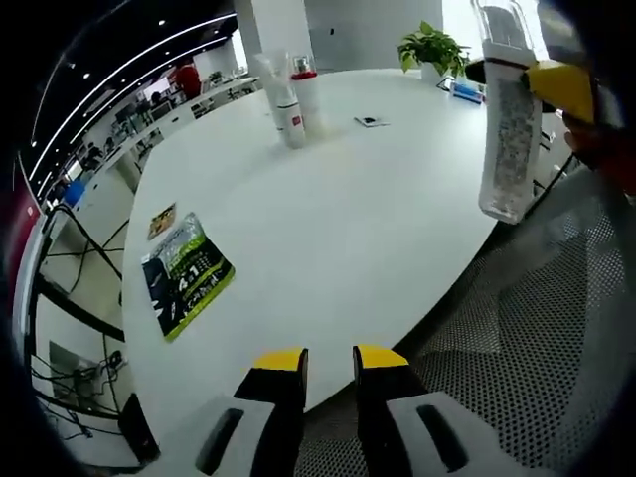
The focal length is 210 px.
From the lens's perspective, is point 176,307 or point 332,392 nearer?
point 332,392

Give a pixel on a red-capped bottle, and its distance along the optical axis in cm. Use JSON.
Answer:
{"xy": [306, 94], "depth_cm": 28.0}

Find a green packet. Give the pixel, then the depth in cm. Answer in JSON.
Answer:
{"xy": [187, 283], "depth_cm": 19.7}

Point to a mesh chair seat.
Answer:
(517, 378)

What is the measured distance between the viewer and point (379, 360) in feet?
0.284

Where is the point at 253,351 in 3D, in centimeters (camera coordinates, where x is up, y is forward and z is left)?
(-8.3, 15.5, 6.2)

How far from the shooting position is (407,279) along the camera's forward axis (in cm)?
17.7

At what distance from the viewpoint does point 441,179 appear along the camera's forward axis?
0.823 ft

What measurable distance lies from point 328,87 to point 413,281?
80.3 cm

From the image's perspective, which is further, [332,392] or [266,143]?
[266,143]

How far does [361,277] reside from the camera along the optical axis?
183 mm

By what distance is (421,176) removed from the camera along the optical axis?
0.841 ft

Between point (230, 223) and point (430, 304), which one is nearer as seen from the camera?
point (430, 304)

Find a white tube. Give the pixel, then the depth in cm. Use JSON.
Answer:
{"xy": [281, 99], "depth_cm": 26.0}

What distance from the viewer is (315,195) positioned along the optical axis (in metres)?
0.252

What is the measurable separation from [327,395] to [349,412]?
2.2 cm

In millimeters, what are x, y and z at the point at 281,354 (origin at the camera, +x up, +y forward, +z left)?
(-52, 95, 23)

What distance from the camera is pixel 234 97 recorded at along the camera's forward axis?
311.3cm

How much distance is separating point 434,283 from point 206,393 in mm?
230

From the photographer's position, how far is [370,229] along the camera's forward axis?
0.699ft

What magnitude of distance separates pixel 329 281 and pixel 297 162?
0.208 m
